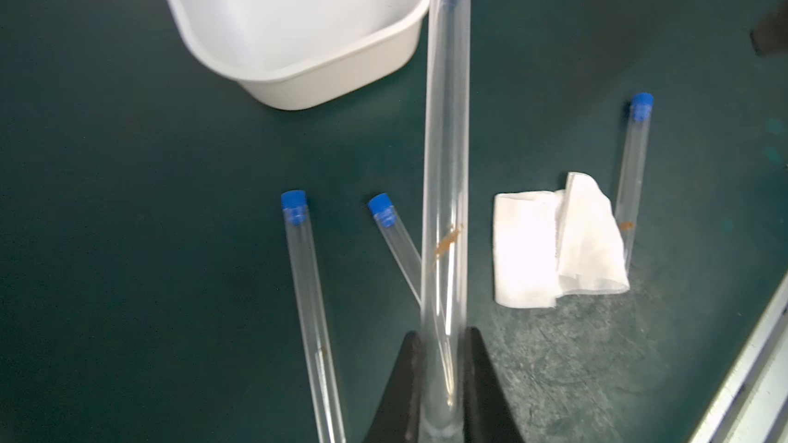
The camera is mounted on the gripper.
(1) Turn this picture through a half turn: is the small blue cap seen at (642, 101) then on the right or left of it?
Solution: Left.
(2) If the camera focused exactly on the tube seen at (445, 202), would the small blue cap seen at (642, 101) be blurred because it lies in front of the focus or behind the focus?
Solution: Behind the focus.
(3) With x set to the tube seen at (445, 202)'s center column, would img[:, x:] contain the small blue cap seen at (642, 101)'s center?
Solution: Yes.
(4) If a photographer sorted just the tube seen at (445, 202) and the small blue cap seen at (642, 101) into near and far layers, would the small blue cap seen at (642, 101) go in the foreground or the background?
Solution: The background.
